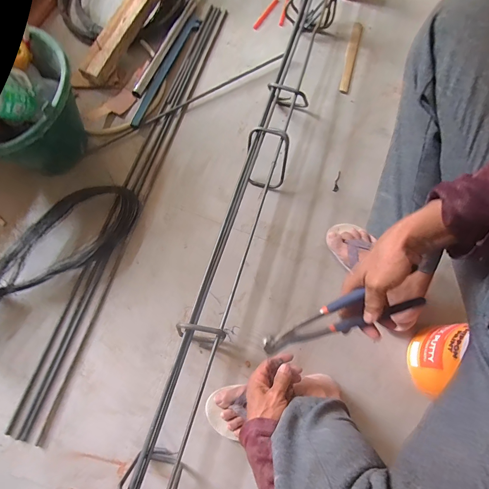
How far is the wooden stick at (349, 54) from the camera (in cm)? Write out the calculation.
Edge pixels: (359, 22), (342, 94)
True size ≈ 19.7 cm
Apparent size = √((359 − 342)² + (94 − 22)²) = 74 px
Focal length ≈ 290 px
Distance from the camera = focal length × true size ÷ apparent size = 290 × 19.7 ÷ 74 = 77.2 cm
